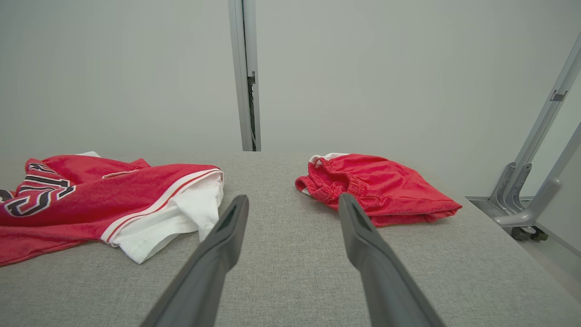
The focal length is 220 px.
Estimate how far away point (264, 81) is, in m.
0.557
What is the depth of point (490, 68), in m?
0.586
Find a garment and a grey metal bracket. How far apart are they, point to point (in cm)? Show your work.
Garment: at (398, 199), depth ≈ 26.5 cm
Grey metal bracket: at (513, 196), depth ≈ 82.6 cm
Offset across the image ≈ 74.4 cm
Depth offset = 82.6 - 26.5 = 56.1 cm
Total distance = sqrt(offset across the image^2 + depth offset^2) = sqrt(74.4^2 + 56.1^2) = 93.2 cm
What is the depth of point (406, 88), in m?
0.592
